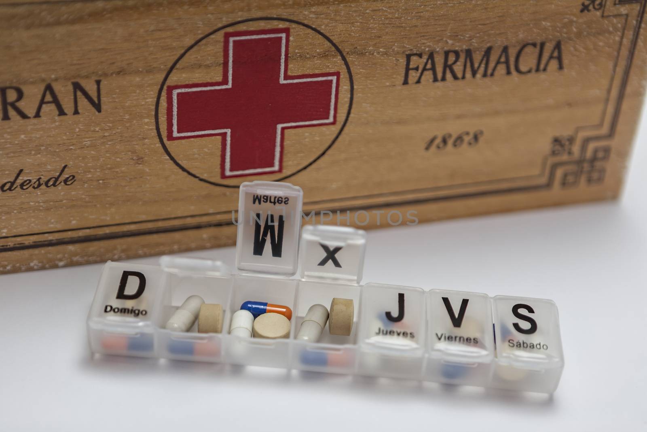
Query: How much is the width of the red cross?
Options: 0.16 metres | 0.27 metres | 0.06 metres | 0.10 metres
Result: 0.06 metres
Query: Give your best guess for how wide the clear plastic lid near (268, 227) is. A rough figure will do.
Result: 0.02 metres
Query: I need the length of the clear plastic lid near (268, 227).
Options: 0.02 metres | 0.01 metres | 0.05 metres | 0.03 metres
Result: 0.03 metres
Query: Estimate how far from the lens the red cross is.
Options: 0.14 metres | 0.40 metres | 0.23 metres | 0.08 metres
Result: 0.40 metres
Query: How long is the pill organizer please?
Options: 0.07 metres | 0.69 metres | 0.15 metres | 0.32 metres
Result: 0.15 metres
